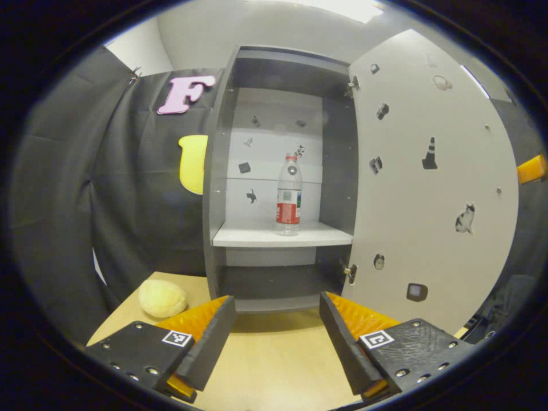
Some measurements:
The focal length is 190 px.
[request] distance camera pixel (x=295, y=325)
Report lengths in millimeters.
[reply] Somewhere near 484mm.
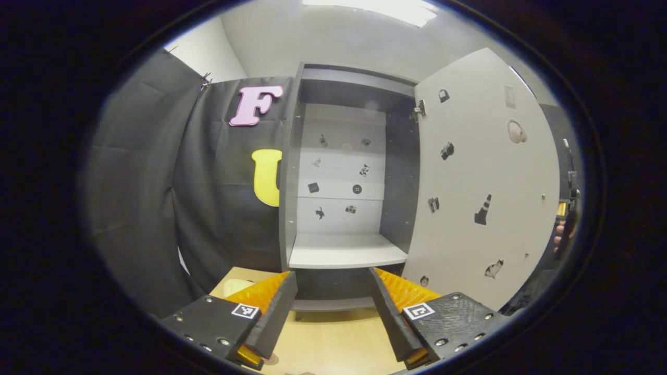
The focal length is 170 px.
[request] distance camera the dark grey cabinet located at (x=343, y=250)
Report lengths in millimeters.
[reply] Somewhere near 512mm.
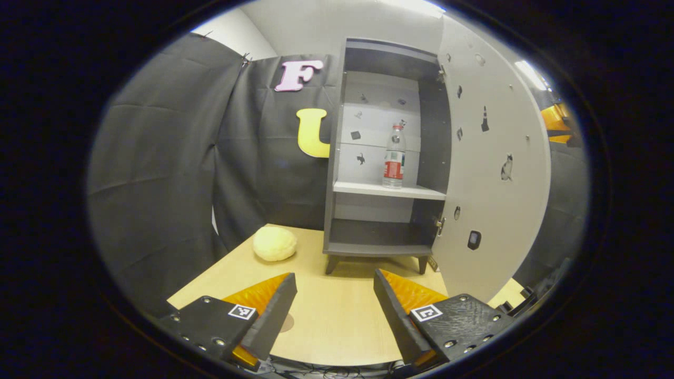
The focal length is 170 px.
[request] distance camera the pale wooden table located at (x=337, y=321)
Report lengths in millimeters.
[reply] Somewhere near 331mm.
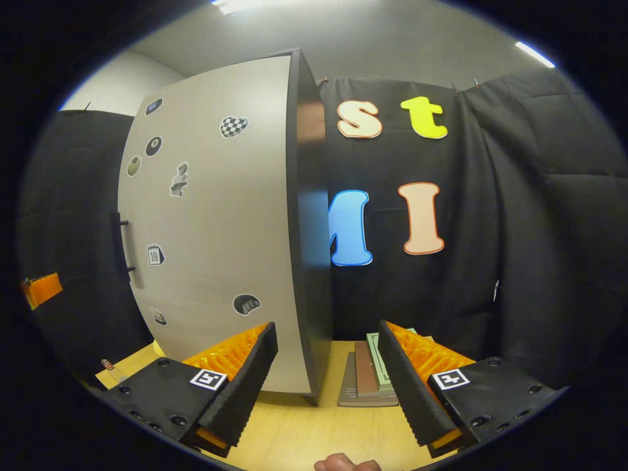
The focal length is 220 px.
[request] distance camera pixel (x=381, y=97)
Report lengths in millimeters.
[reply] Somewhere near 744mm.
